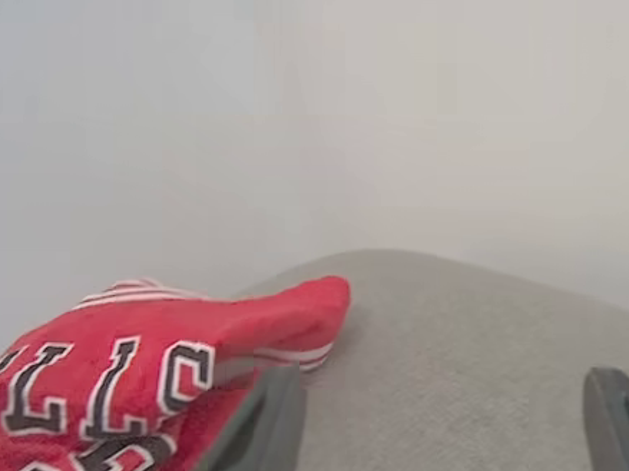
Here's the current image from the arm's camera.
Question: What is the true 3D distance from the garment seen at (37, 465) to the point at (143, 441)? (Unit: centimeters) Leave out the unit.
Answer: 4

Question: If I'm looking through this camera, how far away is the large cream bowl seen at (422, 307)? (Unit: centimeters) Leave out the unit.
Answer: No large cream bowl visible.

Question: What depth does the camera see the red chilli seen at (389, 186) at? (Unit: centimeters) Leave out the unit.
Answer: No red chilli visible.

